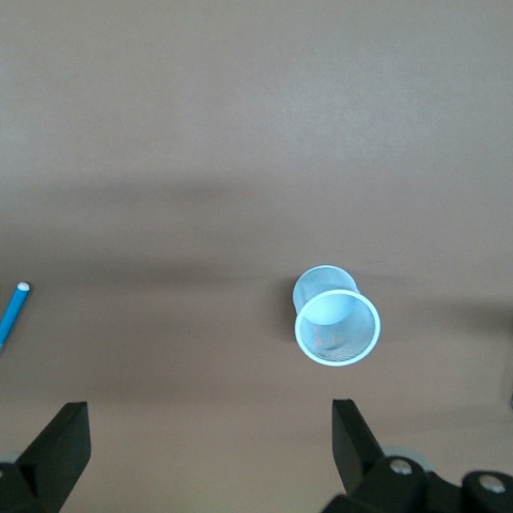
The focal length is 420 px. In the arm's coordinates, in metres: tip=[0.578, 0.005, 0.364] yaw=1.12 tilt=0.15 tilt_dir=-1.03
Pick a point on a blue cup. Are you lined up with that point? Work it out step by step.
Blue cup: at (333, 317)
Going straight down, the gripper lands at: (251, 235)
Gap right in the image ~ 0.107 m
Gap up in the image ~ -0.106 m
Image right, in the arm's axes = (cos(yaw), sin(yaw)) = (cos(1.12), sin(1.12)) = (0.436, 0.900)
Image up, in the arm's axes = (-sin(yaw), cos(yaw)) = (-0.900, 0.436)
Move = gap right * image right + gap up * image up = 0.107 * (0.436, 0.900) + (-0.106) * (-0.900, 0.436) = (0.142, 0.050) m
Goal = tip + move = (0.578, 0.005) + (0.142, 0.050) = (0.720, 0.055) m
Length of the move = sqrt(0.142**2 + 0.050**2) = 0.151 m
Lined up (within 0.02 m)? 0.151 >= 0.02, so no
